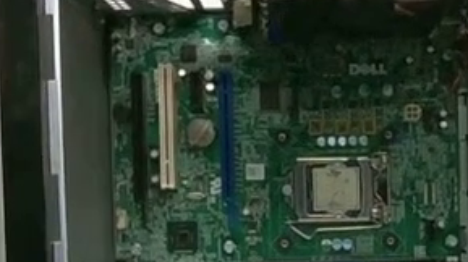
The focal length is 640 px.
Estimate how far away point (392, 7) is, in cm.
33.6
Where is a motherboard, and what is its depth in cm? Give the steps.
Position in the image: (274, 162)
Endpoints: (114, 188), (459, 188)
Apparent size = 459 − 114 = 345 px
Actual size ≈ 24.3 cm
Depth = focal length × actual size / apparent size = 640 × 24.3 / 345 = 45.1 cm
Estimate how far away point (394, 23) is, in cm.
36.9
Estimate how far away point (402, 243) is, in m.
0.454
